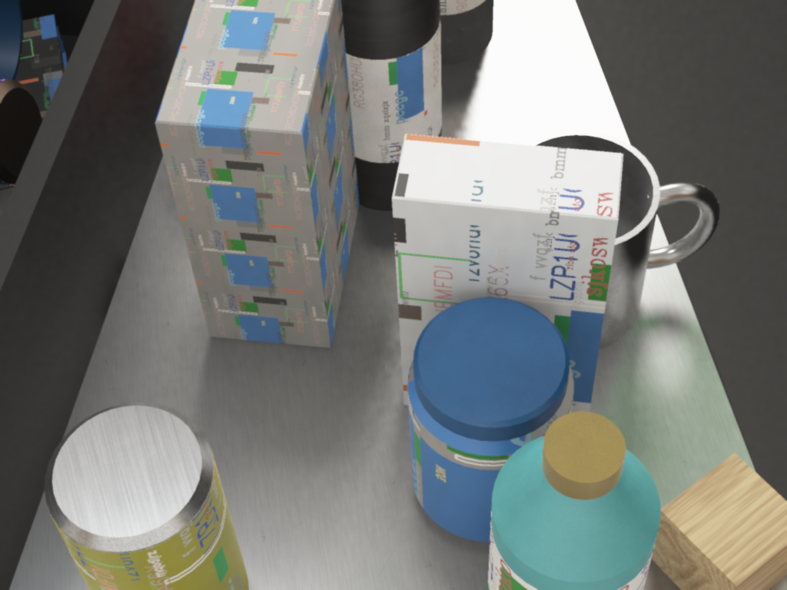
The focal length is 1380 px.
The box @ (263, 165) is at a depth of sixty centimetres.
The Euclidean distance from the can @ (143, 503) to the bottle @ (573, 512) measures sixteen centimetres.
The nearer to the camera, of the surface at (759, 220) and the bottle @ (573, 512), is the bottle @ (573, 512).
